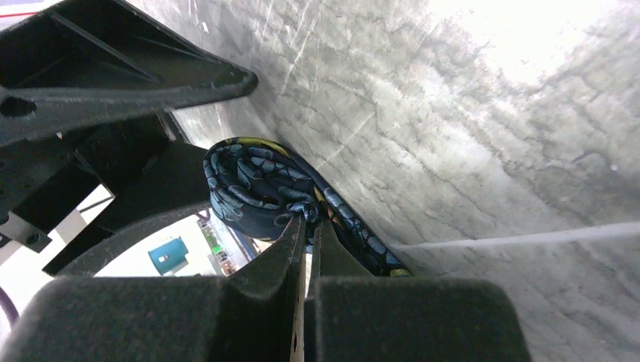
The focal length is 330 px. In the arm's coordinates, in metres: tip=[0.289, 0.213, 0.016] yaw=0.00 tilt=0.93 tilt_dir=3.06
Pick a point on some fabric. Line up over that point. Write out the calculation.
Fabric: at (267, 186)
Spot straight below the gripper: (327, 212)
Gap right in the picture ≈ -0.017 m
Gap up in the picture ≈ 0.015 m
Picture right, in the arm's axes = (cos(yaw), sin(yaw)) = (cos(0.00), sin(0.00)) = (1.000, 0.000)
Picture up, in the arm's axes = (-sin(yaw), cos(yaw)) = (0.000, 1.000)
Move = gap right × picture right + gap up × picture up = -0.017 × (1.000, 0.000) + 0.015 × (0.000, 1.000) = (-0.017, 0.015) m
Target = tip + move = (0.289, 0.213) + (-0.017, 0.015) = (0.272, 0.228) m
Length of the move = √((-0.017)² + 0.015²) = 0.023 m
Already lined up (within 0.02 m)? 0.023 ≥ 0.02, so no
